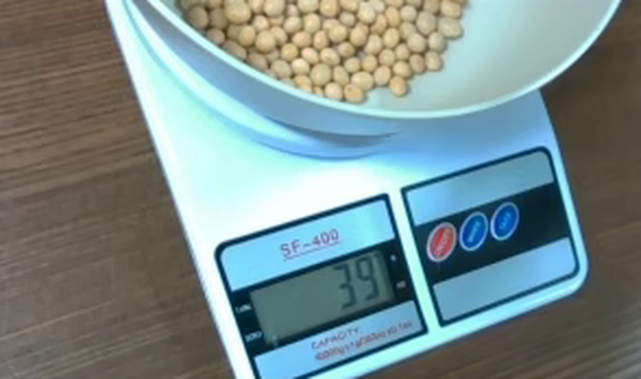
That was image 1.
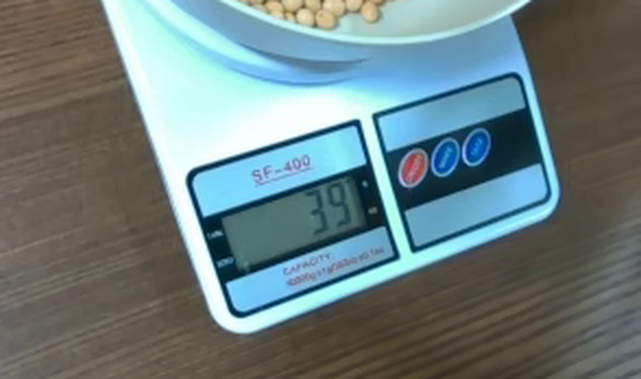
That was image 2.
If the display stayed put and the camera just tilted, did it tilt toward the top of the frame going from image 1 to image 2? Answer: no
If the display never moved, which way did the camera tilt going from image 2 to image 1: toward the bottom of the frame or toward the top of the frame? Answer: toward the top of the frame
